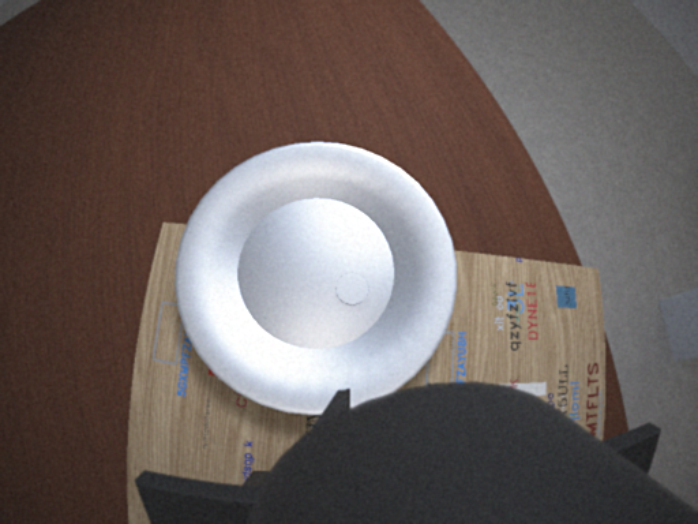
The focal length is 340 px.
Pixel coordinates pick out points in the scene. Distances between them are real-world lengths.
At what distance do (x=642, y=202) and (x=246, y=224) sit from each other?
5.835 feet

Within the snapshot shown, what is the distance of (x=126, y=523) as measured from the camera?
7.04 inches

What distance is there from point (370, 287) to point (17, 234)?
1.230 feet

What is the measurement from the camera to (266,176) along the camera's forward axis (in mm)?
264

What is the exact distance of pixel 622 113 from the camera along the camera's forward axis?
1400 millimetres

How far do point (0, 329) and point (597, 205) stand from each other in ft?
5.60

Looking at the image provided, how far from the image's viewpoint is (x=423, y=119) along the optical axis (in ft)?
1.03

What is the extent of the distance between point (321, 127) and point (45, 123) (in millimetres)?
364

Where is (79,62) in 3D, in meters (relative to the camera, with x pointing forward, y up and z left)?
(0.327, 0.288, 0.389)

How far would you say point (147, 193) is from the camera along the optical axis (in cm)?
26.9

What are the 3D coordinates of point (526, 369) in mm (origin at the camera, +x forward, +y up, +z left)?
(244, -87, -145)

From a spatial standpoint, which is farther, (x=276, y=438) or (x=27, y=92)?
(x=27, y=92)

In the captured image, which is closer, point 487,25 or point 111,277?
point 111,277

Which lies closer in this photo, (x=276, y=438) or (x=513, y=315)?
(x=276, y=438)

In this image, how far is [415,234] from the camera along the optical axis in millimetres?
260

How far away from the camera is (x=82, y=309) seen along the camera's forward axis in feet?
0.76

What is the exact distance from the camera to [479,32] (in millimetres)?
1457
